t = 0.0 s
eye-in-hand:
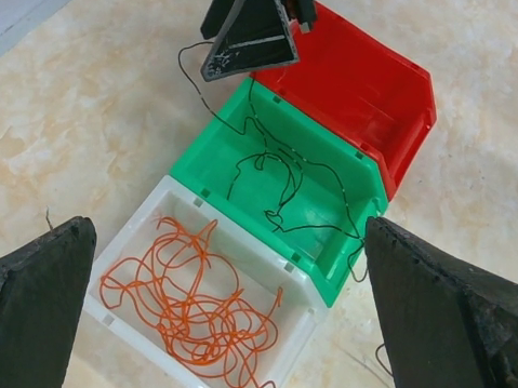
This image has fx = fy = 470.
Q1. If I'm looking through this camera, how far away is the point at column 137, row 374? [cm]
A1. 40.0

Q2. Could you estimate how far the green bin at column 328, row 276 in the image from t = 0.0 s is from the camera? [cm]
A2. 41.5

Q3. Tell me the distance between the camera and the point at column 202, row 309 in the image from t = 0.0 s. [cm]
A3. 42.2

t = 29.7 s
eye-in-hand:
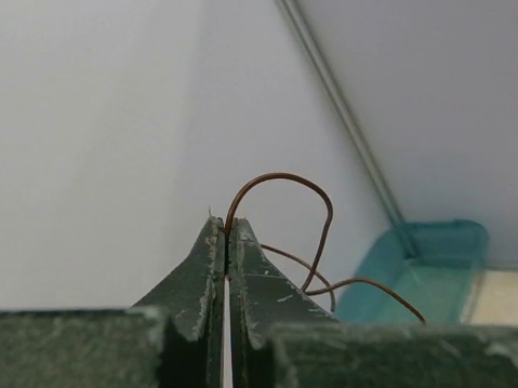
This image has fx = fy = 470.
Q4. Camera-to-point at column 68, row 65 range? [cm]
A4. 64.6

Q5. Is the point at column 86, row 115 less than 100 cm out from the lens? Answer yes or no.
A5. Yes

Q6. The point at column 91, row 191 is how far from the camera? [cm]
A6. 66.4

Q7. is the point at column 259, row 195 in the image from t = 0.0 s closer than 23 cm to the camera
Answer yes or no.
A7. No

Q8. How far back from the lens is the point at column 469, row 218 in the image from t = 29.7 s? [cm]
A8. 102.5

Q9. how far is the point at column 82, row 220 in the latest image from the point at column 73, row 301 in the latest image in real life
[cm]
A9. 11.4

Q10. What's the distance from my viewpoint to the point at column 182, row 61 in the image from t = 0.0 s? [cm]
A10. 50.4

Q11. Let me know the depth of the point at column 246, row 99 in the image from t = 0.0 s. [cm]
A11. 42.6

